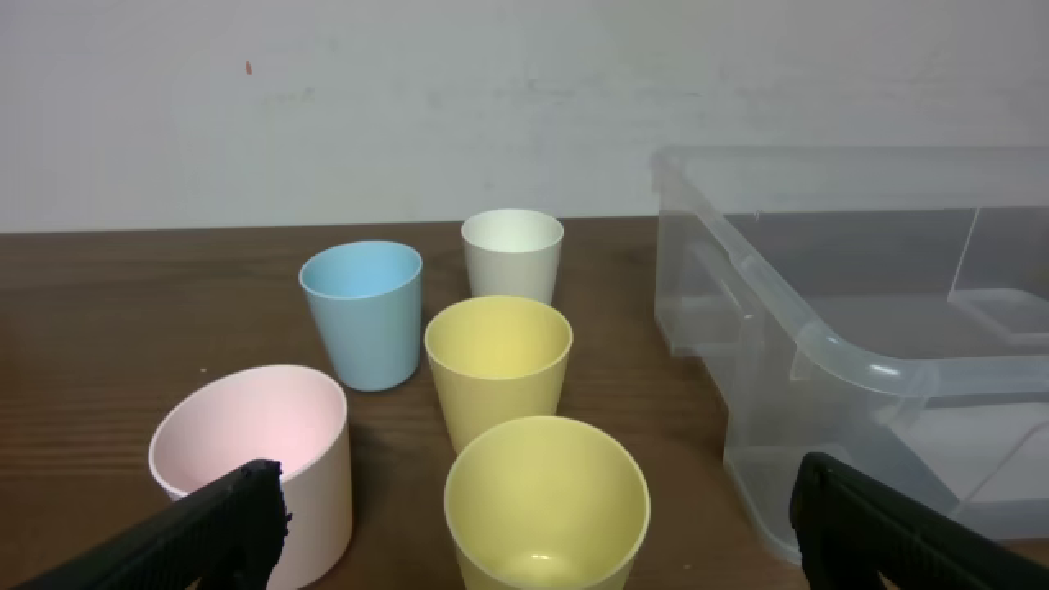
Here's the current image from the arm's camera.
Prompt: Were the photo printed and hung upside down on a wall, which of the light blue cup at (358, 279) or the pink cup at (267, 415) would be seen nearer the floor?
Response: The light blue cup

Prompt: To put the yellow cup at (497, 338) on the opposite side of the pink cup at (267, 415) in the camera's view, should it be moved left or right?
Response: Left

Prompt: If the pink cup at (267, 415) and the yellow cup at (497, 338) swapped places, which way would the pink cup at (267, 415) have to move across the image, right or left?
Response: Right

